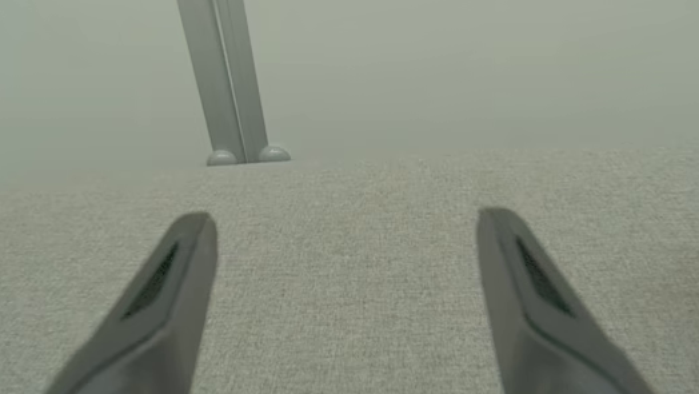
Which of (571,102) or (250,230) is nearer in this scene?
(250,230)

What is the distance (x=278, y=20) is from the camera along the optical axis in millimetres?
725

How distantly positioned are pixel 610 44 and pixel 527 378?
68.9cm

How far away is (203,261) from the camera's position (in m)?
0.102

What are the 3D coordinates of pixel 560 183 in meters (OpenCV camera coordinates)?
(0.127, -0.008, 0.403)

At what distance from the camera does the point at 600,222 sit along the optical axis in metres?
0.361

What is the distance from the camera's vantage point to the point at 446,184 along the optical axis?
1.364 feet

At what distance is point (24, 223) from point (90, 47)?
396 mm

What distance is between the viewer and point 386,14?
707 mm

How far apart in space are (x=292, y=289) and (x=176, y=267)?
23.6cm

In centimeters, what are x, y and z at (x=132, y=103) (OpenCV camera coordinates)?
(-26.3, -11.3, 78.9)

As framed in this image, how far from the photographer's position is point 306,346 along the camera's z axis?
293 millimetres

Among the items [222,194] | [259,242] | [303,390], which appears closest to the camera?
[303,390]

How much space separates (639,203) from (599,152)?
7.3 cm

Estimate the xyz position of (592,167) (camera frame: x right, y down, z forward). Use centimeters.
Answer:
(15.3, -1.8, 42.1)

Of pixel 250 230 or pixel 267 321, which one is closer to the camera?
pixel 267 321

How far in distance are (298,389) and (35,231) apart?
0.764ft

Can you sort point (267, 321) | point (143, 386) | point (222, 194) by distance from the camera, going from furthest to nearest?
1. point (222, 194)
2. point (267, 321)
3. point (143, 386)

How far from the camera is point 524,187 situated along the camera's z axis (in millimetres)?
403

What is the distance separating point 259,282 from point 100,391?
0.262 metres

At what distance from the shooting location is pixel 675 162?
42.0cm

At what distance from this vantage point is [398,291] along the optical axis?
1.051 ft

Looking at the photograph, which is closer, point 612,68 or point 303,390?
point 303,390
